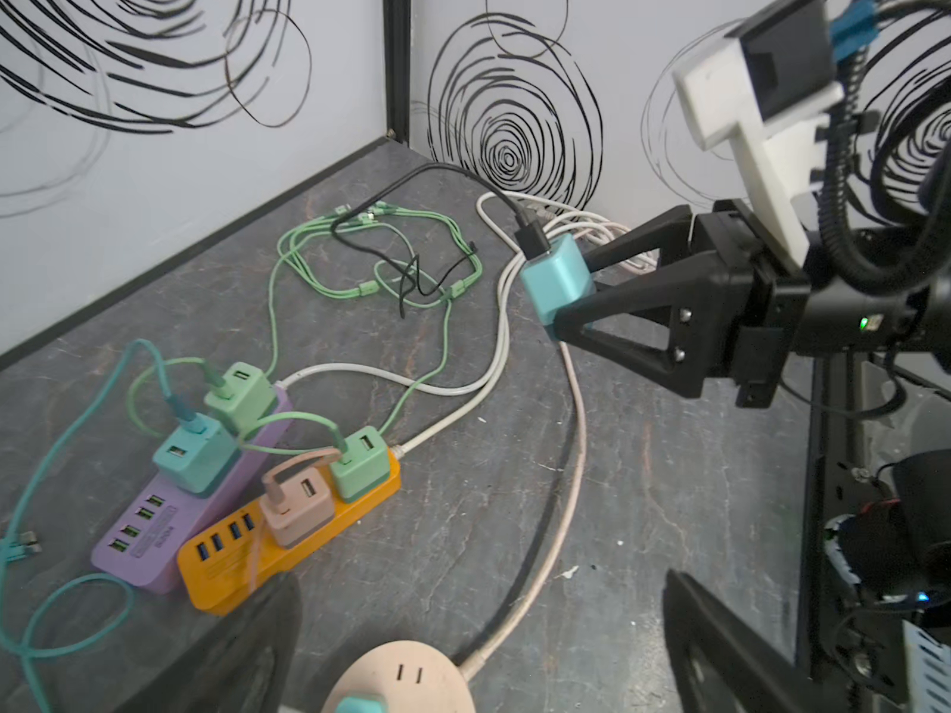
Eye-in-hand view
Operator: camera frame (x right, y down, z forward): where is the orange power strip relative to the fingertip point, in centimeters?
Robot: (-18.1, 8.8, 18.0)
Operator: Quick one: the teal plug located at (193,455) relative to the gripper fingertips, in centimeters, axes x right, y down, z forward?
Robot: (-19.4, 0.9, 17.6)
